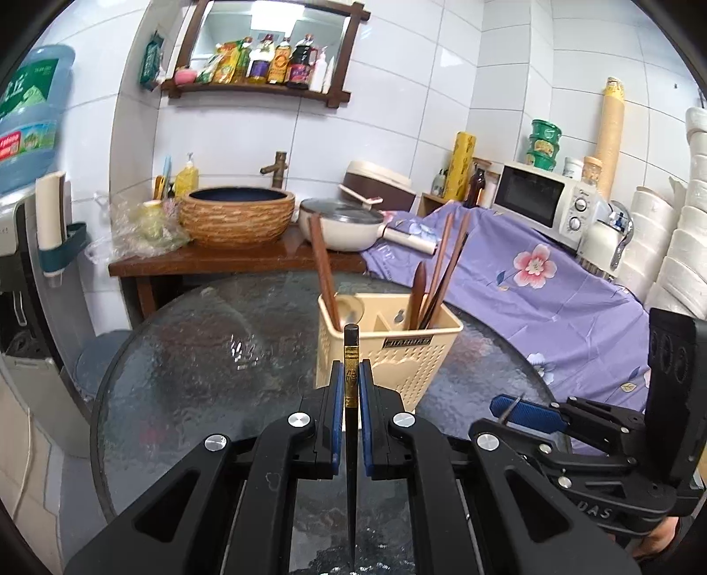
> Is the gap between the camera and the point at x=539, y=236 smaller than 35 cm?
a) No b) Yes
a
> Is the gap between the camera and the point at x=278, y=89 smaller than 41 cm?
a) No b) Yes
a
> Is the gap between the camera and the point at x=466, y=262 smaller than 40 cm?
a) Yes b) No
b
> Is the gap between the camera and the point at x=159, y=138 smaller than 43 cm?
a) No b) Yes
a
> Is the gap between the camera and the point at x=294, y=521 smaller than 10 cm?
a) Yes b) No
b
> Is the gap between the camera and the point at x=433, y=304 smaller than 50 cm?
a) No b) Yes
b
